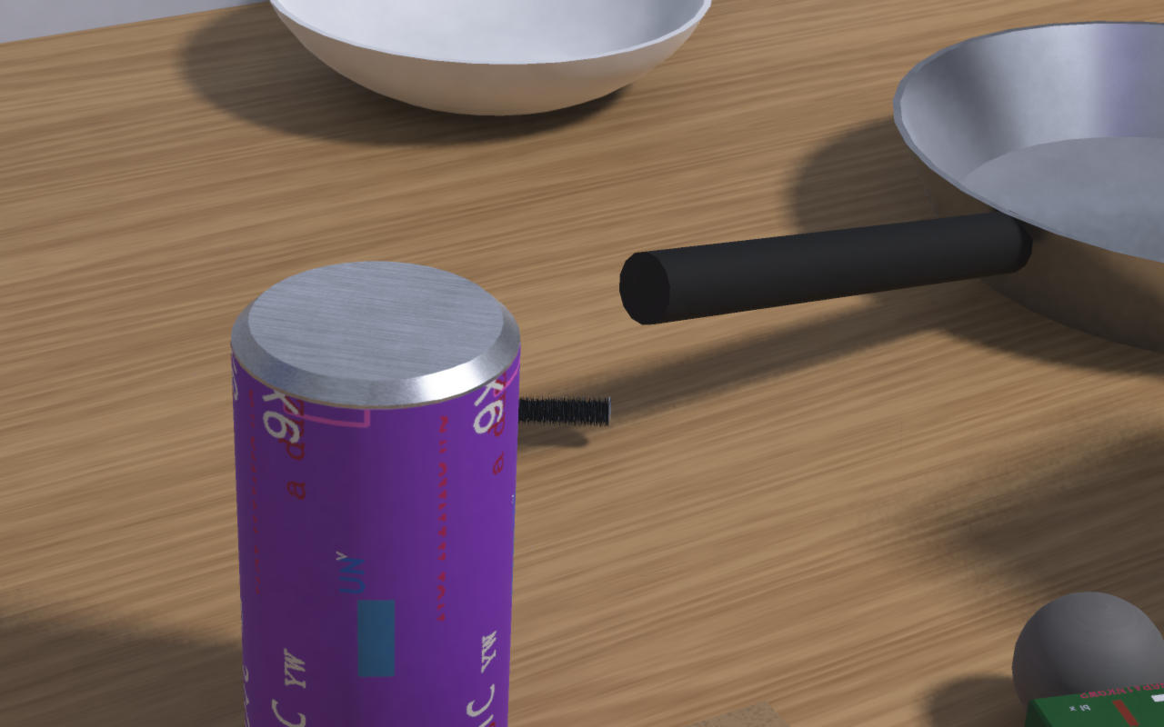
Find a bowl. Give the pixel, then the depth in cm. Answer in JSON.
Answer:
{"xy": [492, 41], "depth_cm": 98.9}

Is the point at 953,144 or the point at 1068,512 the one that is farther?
the point at 953,144

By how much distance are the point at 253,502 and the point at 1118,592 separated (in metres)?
0.267

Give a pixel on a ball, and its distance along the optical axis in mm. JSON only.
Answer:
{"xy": [1086, 648], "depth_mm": 553}

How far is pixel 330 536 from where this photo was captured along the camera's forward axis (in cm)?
49.6

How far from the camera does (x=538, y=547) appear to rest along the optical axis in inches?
25.37

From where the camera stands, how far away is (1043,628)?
56.2 centimetres

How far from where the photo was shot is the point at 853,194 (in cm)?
87.2

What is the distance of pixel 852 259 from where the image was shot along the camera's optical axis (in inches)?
27.31

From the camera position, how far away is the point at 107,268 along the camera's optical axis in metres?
0.788

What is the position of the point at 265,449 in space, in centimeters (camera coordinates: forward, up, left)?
(49.4, -1.9, 7.1)

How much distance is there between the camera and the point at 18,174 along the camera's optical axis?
2.802ft

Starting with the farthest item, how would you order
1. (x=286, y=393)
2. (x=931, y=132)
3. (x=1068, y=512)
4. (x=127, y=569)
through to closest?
1. (x=931, y=132)
2. (x=1068, y=512)
3. (x=127, y=569)
4. (x=286, y=393)

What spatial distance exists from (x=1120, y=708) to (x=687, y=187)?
38.6 cm

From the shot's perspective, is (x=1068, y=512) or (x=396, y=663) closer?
(x=396, y=663)

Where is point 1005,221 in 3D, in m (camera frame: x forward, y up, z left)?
(0.749, 0.048, -0.143)

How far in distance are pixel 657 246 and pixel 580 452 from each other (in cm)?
15.1

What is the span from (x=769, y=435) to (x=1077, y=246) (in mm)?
127

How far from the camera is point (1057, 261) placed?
2.472ft
